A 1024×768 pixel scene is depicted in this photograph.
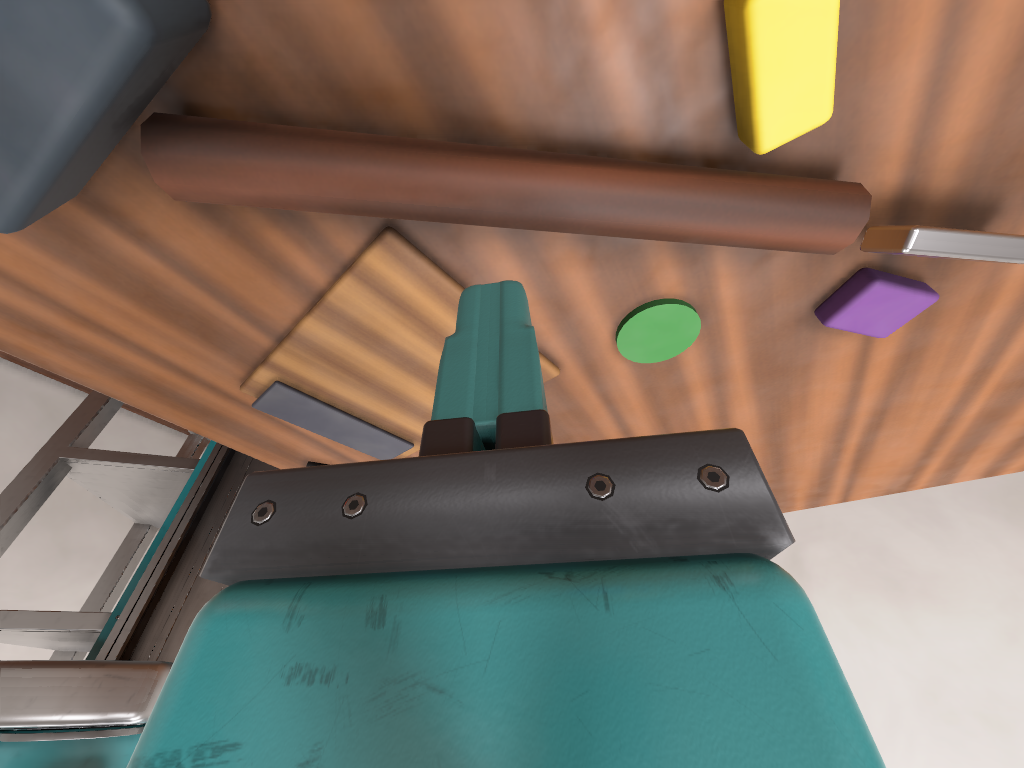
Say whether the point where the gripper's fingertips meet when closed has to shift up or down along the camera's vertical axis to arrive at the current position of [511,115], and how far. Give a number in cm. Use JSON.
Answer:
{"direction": "up", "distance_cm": 10.7}

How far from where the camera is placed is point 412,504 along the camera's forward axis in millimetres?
65

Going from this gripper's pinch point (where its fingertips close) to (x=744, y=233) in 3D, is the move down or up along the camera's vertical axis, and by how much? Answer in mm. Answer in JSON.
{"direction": "up", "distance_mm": 55}

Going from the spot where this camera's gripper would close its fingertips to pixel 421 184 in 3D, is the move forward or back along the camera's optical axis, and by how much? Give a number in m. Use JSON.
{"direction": "forward", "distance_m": 0.037}

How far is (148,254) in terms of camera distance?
0.230m

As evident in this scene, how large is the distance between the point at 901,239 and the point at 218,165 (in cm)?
33.0

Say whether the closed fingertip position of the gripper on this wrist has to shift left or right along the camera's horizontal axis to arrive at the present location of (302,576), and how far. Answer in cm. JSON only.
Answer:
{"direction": "left", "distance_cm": 3.2}

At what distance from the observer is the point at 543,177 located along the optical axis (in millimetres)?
170

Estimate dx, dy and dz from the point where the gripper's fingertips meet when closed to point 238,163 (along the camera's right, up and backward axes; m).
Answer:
(-0.113, 0.074, -0.030)

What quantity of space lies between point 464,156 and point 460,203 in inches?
0.75

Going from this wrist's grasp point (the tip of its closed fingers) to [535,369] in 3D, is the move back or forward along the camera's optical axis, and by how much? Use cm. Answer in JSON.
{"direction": "back", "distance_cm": 4.0}

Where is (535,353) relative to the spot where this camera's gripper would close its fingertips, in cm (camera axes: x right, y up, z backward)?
(0.9, -1.2, 3.7)

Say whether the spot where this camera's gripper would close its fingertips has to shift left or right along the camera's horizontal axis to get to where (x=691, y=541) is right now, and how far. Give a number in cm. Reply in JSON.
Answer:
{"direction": "right", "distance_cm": 3.0}

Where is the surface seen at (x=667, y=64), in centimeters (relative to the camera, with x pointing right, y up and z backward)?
(6.7, 13.9, -16.3)

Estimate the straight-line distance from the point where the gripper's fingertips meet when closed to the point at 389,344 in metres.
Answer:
0.174

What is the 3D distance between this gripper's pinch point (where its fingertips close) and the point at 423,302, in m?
0.137

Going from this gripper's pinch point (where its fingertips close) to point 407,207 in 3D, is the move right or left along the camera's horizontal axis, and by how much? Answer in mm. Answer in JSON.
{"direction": "left", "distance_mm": 45}

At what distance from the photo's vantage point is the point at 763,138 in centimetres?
16.3

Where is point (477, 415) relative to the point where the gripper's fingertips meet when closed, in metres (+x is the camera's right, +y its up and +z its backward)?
(-0.004, -0.027, 0.046)
